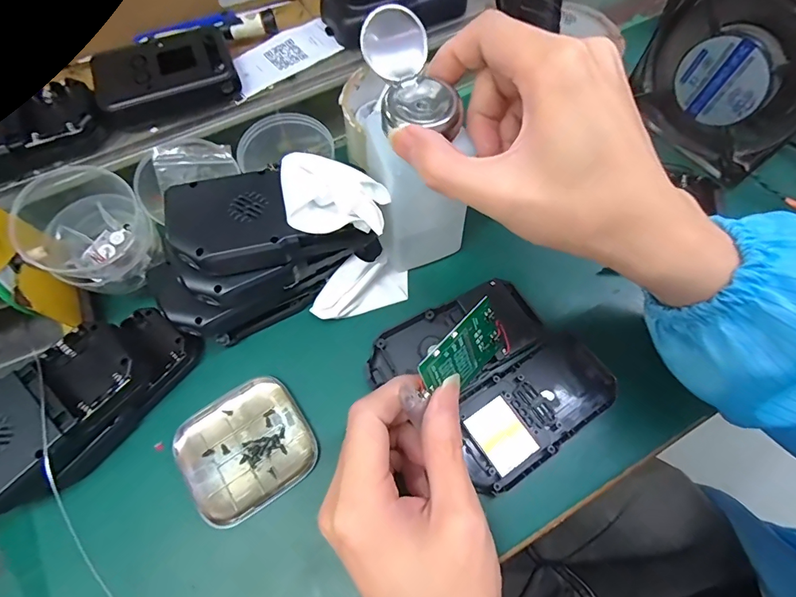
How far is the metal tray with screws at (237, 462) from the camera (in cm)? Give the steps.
Edge pixels: (187, 486), (302, 412)
Physical span ≈ 8.2 cm
Span in pixels = sqrt((302 - 187)^2 + (486 - 412)^2) = 137 px
Focal length ≈ 430 px
Depth = focal length * physical span / span in pixels = 430 * 8.2 / 137 = 25.7 cm
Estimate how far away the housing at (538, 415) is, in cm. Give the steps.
Edge pixels: (470, 476), (608, 369)
Physical span ≈ 10.9 cm
Span in pixels = sqrt((608 - 470)^2 + (476 - 369)^2) = 175 px
Depth = focal length * physical span / span in pixels = 430 * 10.9 / 175 = 26.8 cm
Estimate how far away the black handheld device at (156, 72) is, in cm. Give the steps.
Edge pixels: (95, 99), (233, 61)
Physical span ≈ 9.7 cm
Span in pixels = sqrt((233 - 95)^2 + (99 - 61)^2) = 143 px
Depth = focal length * physical span / span in pixels = 430 * 9.7 / 143 = 29.2 cm
